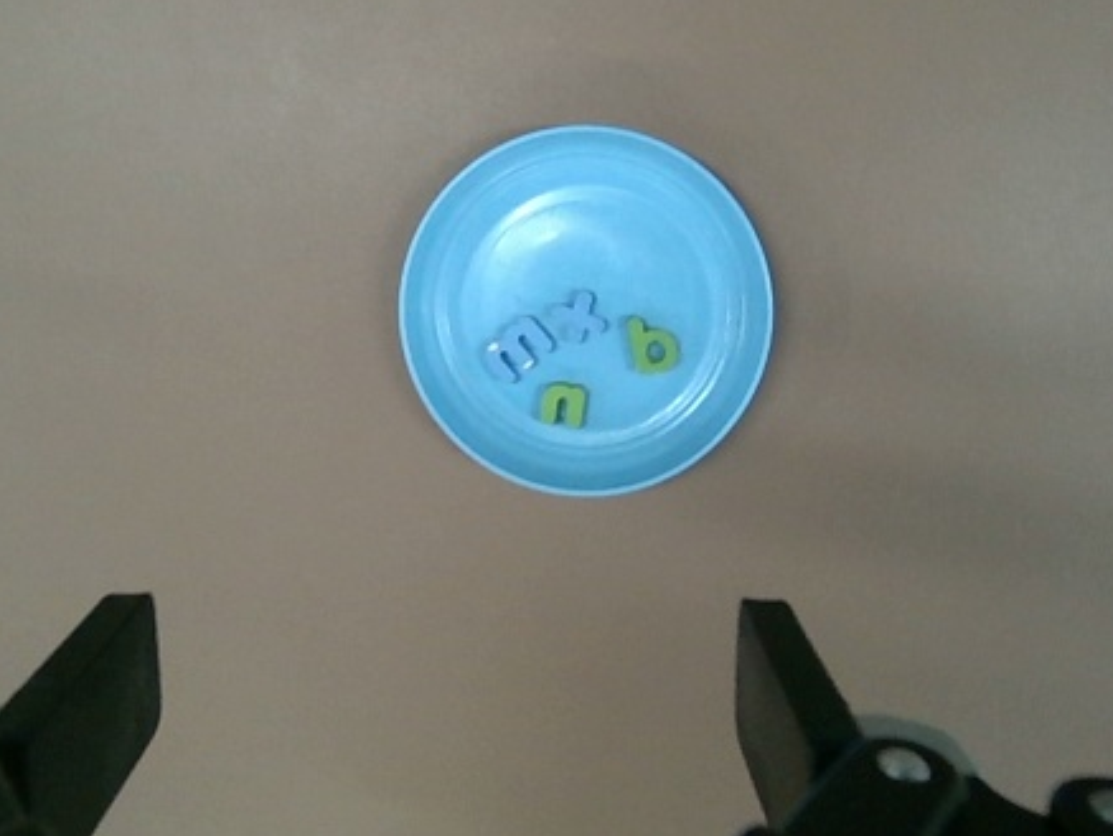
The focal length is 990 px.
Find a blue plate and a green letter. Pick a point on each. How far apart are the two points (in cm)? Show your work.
Blue plate: at (588, 278), depth ≈ 54.5 cm
Green letter: at (656, 349), depth ≈ 54.4 cm
Gap in the image plane ≈ 5.4 cm
Depth gap = 54.5 - 54.4 = 0.1 cm
Distance = sqrt(gap in the image plane^2 + depth gap^2) = sqrt(5.4^2 + 0.1^2) = 5.4 cm
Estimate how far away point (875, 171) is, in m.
0.53
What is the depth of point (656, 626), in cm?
56.3
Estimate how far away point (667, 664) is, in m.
0.56
